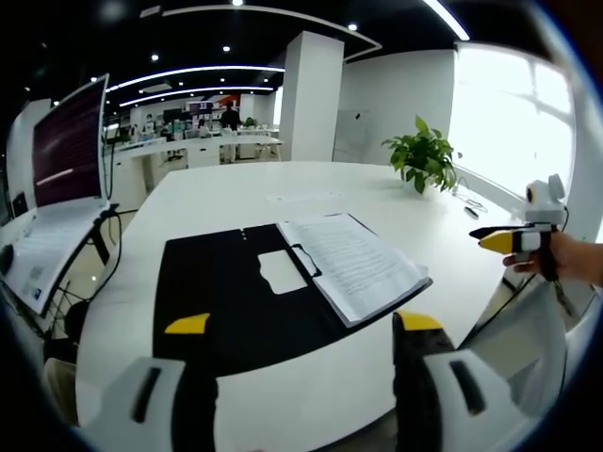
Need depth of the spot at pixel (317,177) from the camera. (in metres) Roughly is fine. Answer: About 0.89 m
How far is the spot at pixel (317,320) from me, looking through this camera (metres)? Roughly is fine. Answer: About 0.26 m
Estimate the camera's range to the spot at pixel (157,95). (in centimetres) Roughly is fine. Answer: About 402 cm
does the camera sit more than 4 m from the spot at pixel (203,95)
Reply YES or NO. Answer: YES
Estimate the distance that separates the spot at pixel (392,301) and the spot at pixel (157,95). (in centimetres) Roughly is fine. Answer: About 751 cm
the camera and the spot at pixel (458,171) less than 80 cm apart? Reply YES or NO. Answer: NO
